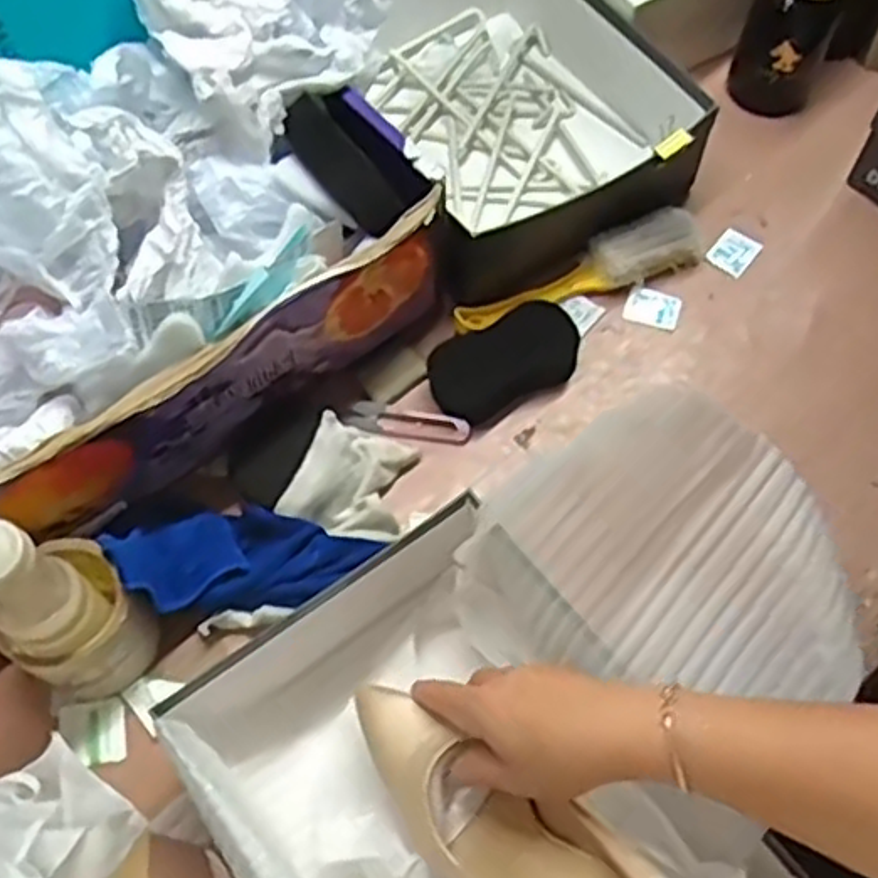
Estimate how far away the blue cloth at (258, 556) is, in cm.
67.7
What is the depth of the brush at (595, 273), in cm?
81.1
